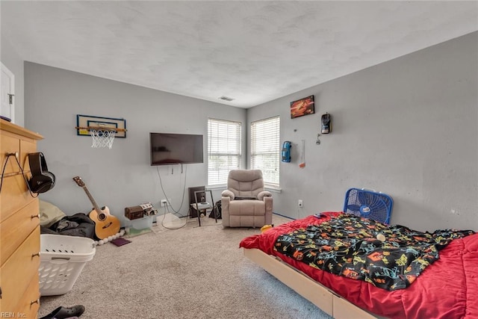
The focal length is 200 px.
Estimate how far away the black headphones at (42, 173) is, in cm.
102.1
